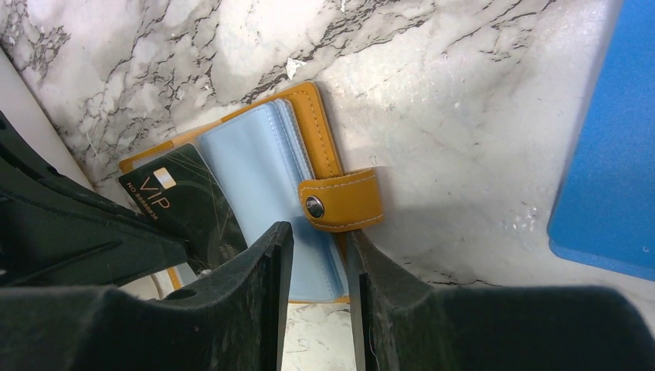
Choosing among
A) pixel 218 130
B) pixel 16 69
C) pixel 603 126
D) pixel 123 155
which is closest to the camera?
pixel 603 126

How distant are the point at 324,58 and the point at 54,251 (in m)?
0.16

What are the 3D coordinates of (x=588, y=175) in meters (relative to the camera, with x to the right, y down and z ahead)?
(0.081, -0.004, 0.104)

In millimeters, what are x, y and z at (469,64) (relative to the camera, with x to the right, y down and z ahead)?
(48, -42, 114)

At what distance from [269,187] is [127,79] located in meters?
0.13

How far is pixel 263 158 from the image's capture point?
5.98 inches

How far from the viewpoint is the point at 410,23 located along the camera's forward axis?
12.0 centimetres

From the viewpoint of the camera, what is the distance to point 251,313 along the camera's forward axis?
0.08 meters

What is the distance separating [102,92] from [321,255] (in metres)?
0.19

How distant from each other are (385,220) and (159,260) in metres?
0.13

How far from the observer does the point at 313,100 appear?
14.1cm

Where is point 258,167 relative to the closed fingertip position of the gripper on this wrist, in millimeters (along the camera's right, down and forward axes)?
(-28, -28, 6)

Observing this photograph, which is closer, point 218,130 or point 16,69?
point 218,130

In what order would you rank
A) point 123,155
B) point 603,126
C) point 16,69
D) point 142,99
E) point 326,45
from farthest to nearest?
point 16,69 → point 123,155 → point 142,99 → point 326,45 → point 603,126

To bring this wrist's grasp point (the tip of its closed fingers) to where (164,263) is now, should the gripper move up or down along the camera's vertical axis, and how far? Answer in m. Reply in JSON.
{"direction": "down", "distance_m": 0.024}

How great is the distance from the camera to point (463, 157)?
0.12m

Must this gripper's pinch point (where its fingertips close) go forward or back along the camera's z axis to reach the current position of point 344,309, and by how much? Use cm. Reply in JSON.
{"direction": "forward", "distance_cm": 2.1}

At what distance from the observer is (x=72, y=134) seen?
26.2 cm

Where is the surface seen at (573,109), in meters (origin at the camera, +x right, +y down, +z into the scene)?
(0.076, -0.024, 0.103)

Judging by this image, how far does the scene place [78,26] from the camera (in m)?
0.22

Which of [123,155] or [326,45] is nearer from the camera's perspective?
[326,45]

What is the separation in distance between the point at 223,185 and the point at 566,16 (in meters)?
0.15

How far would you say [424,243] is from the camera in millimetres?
139

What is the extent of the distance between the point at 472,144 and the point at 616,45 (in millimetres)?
46

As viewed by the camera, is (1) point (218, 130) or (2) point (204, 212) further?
(2) point (204, 212)

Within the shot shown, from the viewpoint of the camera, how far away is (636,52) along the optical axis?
0.293 ft

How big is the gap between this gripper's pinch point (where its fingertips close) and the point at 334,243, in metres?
0.01
